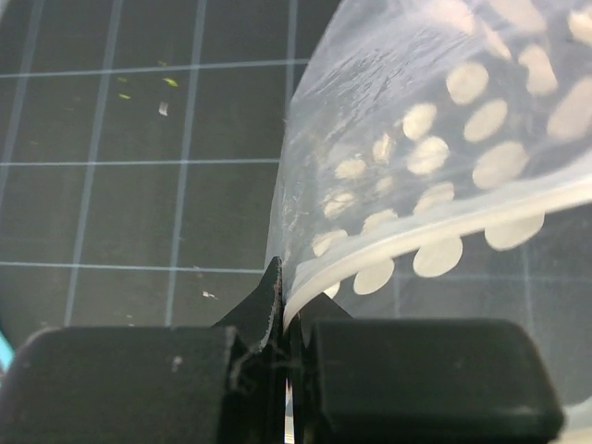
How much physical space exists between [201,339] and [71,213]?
40.3cm

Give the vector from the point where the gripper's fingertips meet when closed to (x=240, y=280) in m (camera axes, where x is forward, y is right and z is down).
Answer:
(0.185, -0.048, 0.034)

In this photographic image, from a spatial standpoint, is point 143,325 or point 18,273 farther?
point 18,273

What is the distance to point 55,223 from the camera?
0.370m

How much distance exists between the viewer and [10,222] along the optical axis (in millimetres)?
376

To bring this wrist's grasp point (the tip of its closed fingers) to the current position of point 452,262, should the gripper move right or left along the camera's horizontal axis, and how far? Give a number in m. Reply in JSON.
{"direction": "right", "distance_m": 0.136}

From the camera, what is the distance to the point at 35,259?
36.4 cm

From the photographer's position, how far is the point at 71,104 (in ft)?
1.298

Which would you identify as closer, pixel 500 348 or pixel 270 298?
pixel 500 348

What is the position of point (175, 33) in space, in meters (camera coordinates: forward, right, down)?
(0.396, -0.134, -0.210)

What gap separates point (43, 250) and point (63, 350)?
40.8 cm

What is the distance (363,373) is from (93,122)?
0.438 metres

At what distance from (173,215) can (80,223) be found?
99 millimetres

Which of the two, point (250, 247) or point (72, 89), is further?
point (72, 89)

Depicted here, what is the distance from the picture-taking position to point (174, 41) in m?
0.395

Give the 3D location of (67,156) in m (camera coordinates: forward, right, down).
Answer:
(0.383, -0.245, -0.072)

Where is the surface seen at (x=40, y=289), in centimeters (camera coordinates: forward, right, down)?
(35.8, -25.6, 6.5)

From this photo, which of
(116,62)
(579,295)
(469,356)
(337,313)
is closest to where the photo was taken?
(469,356)

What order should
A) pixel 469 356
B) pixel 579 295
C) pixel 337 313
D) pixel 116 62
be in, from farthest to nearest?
pixel 116 62, pixel 579 295, pixel 337 313, pixel 469 356

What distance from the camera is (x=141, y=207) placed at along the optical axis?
0.361 metres

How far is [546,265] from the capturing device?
30.7cm

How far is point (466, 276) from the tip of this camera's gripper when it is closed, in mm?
219

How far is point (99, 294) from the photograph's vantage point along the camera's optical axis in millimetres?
349

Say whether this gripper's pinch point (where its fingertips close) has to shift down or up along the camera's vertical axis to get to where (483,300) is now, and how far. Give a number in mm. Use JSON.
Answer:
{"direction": "down", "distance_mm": 47}

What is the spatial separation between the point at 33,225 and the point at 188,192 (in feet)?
0.555

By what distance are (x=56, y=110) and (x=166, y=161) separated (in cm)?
14.9

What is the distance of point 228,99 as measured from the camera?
37.3 cm
